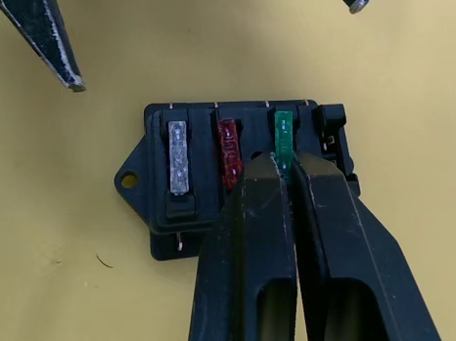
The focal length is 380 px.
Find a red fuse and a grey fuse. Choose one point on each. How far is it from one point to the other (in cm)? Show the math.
Red fuse: pixel (227, 153), depth ≈ 12.6 cm
Grey fuse: pixel (177, 157), depth ≈ 12.1 cm
Difference across the image ≈ 1.5 cm
Depth difference = 12.6 − 12.1 = 0.5 cm
Distance = √(difference across the image² + depth difference²) = √(1.5² + 0.5²) = 1.6 cm
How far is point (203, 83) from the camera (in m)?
0.144
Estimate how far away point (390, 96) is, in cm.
16.3
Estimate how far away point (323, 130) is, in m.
0.139
